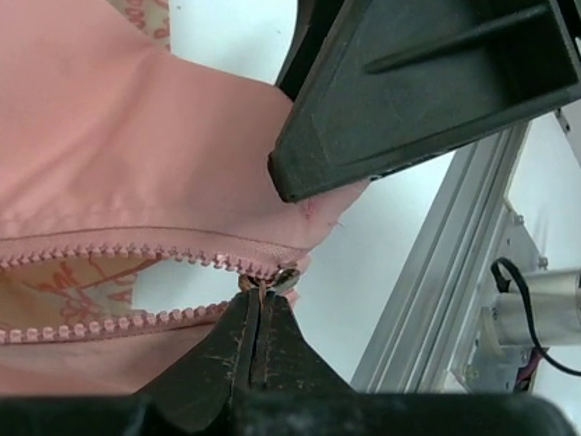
(1) What's the additional depth of the surface at (466,316) compared with the surface at (56,34)? Roughly is fine.
Solution: about 25cm
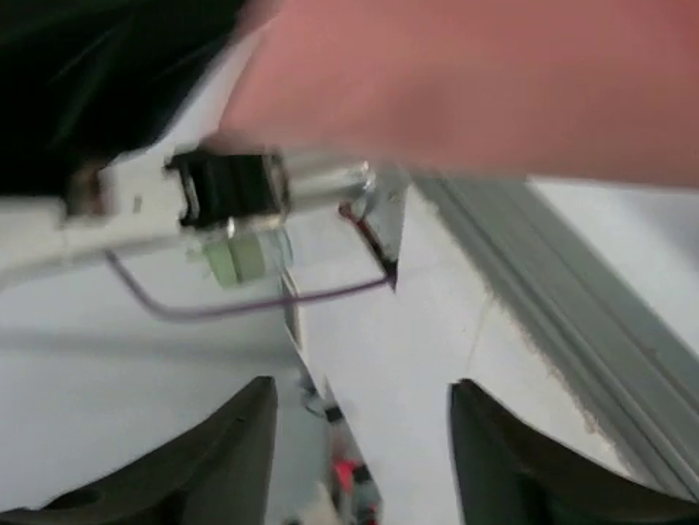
(2) What's the additional depth of the surface at (250,300) compared with the surface at (663,240)? Roughly is fine.
Solution: about 89cm
